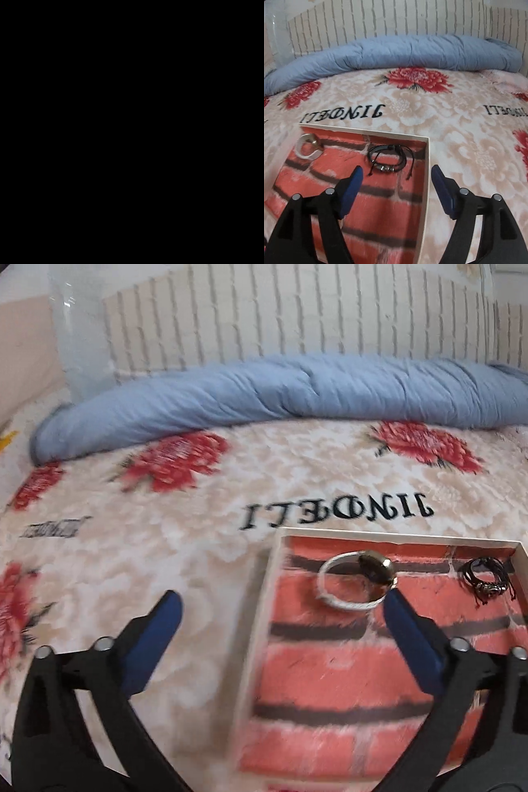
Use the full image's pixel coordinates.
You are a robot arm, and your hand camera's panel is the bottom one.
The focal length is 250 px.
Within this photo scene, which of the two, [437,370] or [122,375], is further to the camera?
[122,375]

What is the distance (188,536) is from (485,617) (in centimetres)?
37.8

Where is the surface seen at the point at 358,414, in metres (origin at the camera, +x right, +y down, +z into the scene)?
(0.235, -0.287, 0.556)

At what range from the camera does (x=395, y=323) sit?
66.2 cm

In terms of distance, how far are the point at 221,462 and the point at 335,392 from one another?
33.5cm

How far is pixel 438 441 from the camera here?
47.3 centimetres

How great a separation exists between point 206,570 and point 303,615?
0.122 metres

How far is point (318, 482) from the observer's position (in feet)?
1.250

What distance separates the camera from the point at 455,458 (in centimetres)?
40.6

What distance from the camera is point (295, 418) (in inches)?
23.39

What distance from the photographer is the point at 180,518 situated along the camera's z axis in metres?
0.356

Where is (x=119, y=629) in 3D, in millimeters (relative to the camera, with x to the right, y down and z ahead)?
(-159, 111, 225)

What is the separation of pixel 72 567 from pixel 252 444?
1.362 ft

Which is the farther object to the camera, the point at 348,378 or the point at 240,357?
the point at 240,357

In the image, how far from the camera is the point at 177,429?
23.31 inches

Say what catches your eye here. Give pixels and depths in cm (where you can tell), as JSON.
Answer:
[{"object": "shallow white-rimmed tray", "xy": [399, 539], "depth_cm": 24.6}, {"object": "white brick wall", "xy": [302, 313], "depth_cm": 69.1}, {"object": "rolled blue duvet", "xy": [302, 386], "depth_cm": 54.3}, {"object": "black braided bracelet", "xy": [486, 579]}, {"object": "gold case", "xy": [356, 583], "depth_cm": 24.3}]

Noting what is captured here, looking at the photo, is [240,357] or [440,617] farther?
[240,357]

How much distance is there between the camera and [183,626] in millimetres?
230
